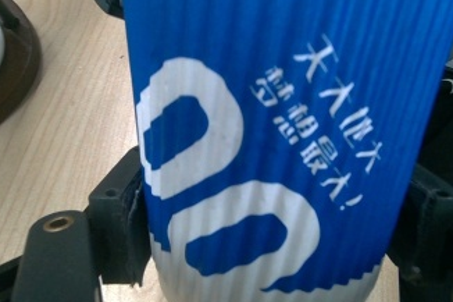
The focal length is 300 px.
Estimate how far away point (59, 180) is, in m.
0.152
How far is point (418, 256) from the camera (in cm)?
6.9
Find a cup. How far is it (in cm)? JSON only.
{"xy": [288, 66], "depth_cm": 4.4}
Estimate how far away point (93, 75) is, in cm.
17.6
